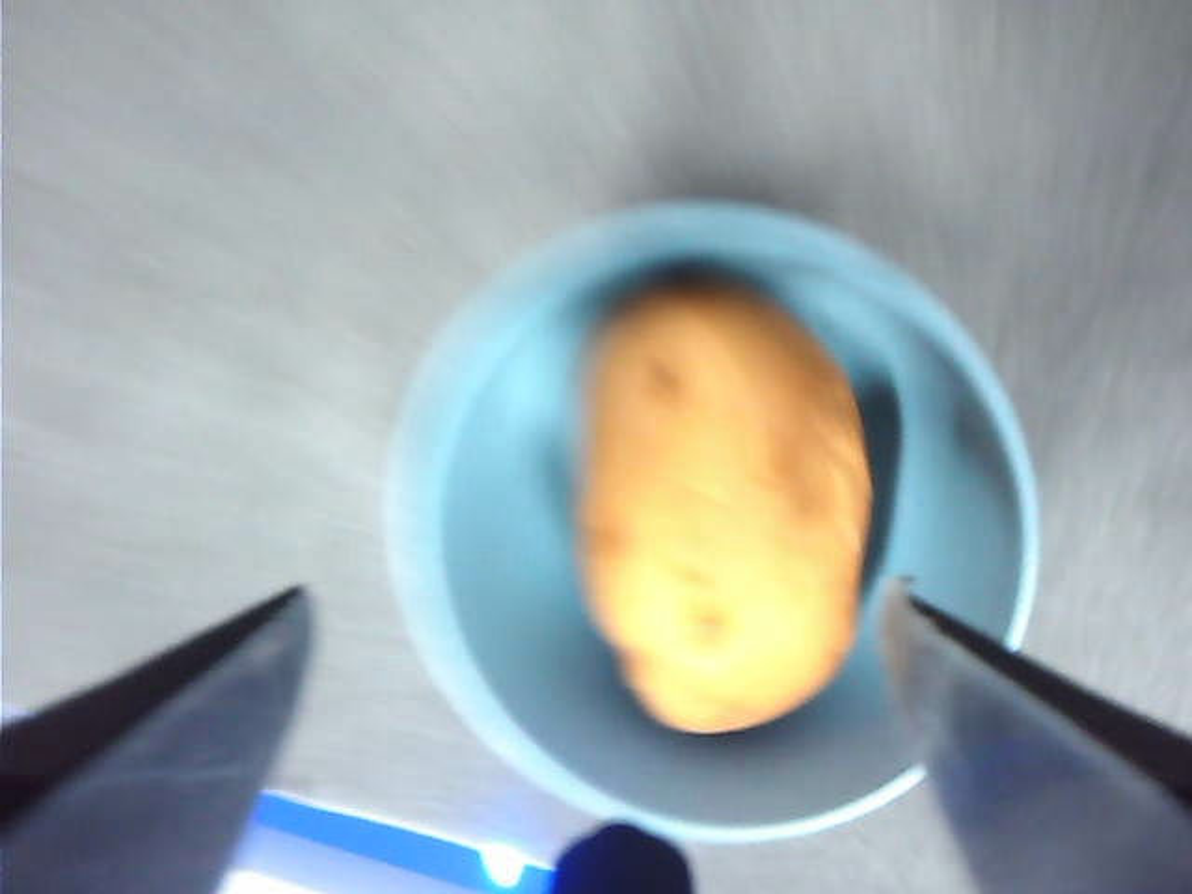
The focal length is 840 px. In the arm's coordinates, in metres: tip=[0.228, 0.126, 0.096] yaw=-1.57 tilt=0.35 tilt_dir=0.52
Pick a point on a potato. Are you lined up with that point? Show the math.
Potato: at (727, 470)
Going straight down, the gripper lands at: (637, 565)
Offset right in the picture: about 0.017 m
Offset up in the picture: about 0.020 m
Picture right, in the arm's axes = (cos(yaw), sin(yaw)) = (cos(-1.57), sin(-1.57)) = (0.001, -1.000)
Picture up, in the arm's axes = (-sin(yaw), cos(yaw)) = (1.000, 0.001)
Move = offset right * picture right + offset up * picture up = 0.017 * (0.001, -1.000) + 0.020 * (1.000, 0.001) = (0.020, -0.017) m
Target = tip + move = (0.228, 0.126) + (0.020, -0.017) = (0.248, 0.109) m
Distance to move = sqrt(0.020^2 + (-0.017)^2) = 0.026 m
Lined up (within 0.02 m)? 0.026 >= 0.02, so no
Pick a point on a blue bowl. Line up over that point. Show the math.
Blue bowl: at (487, 446)
Going straight down, the gripper lands at: (637, 565)
Offset right in the picture: about -0.038 m
Offset up in the picture: about 0.021 m
Picture right, in the arm's axes = (cos(yaw), sin(yaw)) = (cos(-1.57), sin(-1.57)) = (0.001, -1.000)
Picture up, in the arm's axes = (-sin(yaw), cos(yaw)) = (1.000, 0.001)
Move = offset right * picture right + offset up * picture up = -0.038 * (0.001, -1.000) + 0.021 * (1.000, 0.001) = (0.021, 0.038) m
Target = tip + move = (0.228, 0.126) + (0.021, 0.038) = (0.249, 0.164) m
Distance to move = sqrt(0.021^2 + 0.038^2) = 0.043 m
Lined up before the move (within 0.02 m)? 0.043 >= 0.02, so no
